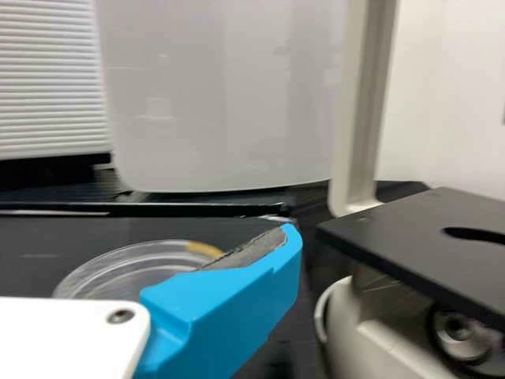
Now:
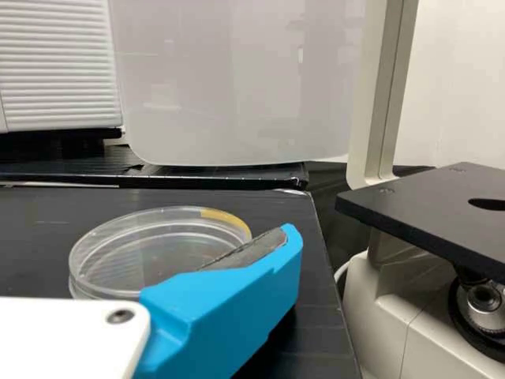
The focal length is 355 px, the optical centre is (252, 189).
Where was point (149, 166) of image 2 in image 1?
[138, 193]
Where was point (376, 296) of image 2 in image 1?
[359, 322]
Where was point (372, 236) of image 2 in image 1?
[352, 263]
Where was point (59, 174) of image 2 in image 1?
[49, 202]
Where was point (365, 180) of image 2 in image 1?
[348, 206]
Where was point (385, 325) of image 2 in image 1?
[368, 351]
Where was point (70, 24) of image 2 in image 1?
[61, 54]
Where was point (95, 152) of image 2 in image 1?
[84, 178]
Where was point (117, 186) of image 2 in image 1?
[106, 214]
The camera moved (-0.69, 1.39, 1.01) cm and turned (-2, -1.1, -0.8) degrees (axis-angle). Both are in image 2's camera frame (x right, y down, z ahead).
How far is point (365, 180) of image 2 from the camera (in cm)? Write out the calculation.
Same point in image 1: (348, 206)
Lens distortion: small
Corrected for the turn = (348, 206) rotated by (2, 1.1, 0.8) degrees = (355, 195)
Parallax in y = 195 - 180 = 15 px
Pixels from centre = 195 - 189 = 6 px
Depth = (focal length * move down - pixels from centre * move ahead) / parallax = (355 * 1.39 - 6 * 1.01) / 15 = (493.45 - 6.06) / 15 = 487.39 / 15 = 32.5 cm
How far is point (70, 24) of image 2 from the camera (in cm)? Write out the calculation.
Same point in image 1: (61, 54)
Lens distortion: small
Corrected for the turn = (61, 54) rotated by (2, 1.1, 0.8) degrees = (69, 38)
Parallax in y = 38 - 24 = 14 px
Pixels from centre = 38 - 189 = -151 px
Depth = (focal length * move down - pixels from centre * move ahead) / parallax = (355 * 1.39 - (-151) * 1.01) / 14 = (493.45 - (-152.51)) / 14 = 645.96 / 14 = 46.1 cm
